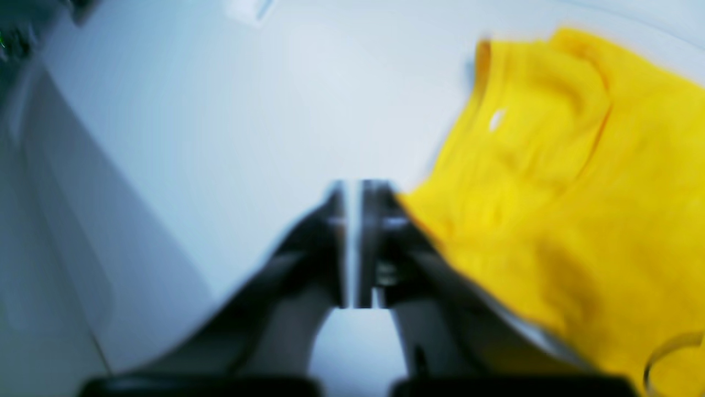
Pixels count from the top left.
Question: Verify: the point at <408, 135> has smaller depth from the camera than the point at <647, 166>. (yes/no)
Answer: no

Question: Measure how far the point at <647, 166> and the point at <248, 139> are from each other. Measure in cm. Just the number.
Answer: 34.6

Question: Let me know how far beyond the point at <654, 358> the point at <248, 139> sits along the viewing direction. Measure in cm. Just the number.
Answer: 17.9

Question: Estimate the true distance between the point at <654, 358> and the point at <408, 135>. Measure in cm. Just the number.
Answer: 20.8

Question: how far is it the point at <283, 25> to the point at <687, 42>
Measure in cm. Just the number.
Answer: 34.7

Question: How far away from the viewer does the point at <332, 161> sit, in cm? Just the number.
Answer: 28.5

